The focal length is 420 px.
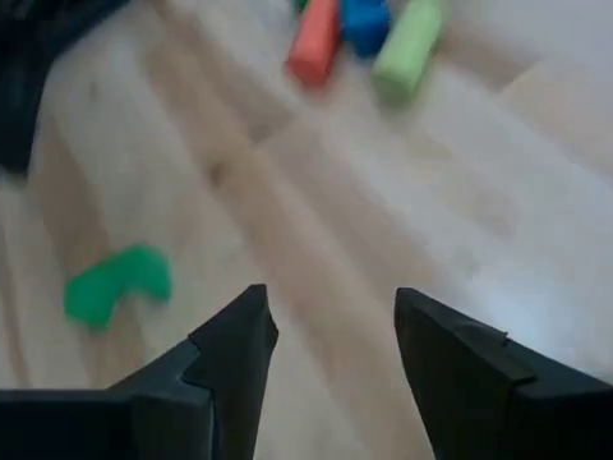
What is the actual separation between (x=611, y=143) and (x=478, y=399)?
8.25 inches

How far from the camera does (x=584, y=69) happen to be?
23.7cm

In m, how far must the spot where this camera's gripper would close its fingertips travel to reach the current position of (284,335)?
0.129

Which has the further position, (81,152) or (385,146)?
(81,152)

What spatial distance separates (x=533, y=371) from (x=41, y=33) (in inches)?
21.18

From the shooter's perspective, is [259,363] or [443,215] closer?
[259,363]

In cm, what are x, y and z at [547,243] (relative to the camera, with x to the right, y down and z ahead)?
(11.9, 0.7, 20.5)

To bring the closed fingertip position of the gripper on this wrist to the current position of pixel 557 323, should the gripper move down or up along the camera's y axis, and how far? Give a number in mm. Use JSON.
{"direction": "down", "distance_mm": 23}

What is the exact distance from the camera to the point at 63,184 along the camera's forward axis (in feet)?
1.159

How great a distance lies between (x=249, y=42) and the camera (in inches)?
13.69

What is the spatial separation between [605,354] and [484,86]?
6.36 inches

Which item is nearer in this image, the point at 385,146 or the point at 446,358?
the point at 446,358

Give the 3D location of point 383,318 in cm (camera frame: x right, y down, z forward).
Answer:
(4.0, 4.6, 21.7)

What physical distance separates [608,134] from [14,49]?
1.017 ft

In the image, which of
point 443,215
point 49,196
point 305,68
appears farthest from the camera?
point 49,196

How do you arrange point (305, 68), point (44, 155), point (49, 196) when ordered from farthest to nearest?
point (44, 155) > point (49, 196) > point (305, 68)

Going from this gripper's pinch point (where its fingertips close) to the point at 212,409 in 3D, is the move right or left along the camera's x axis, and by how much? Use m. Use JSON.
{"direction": "left", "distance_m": 0.022}

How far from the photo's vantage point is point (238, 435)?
0.076 meters

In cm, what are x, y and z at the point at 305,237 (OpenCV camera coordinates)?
(0.0, 0.4, 25.2)

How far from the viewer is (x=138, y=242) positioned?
0.296 metres

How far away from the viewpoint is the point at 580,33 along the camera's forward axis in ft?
0.814

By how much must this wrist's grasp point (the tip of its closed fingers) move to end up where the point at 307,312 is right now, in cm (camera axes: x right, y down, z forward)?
(-0.7, 2.7, 12.2)

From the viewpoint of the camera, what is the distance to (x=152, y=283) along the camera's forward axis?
0.845ft

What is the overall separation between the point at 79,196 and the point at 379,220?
25.3 cm

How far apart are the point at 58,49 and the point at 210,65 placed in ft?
0.701

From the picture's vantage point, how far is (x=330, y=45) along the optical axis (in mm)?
288

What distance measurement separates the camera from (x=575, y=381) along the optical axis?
6.0 cm
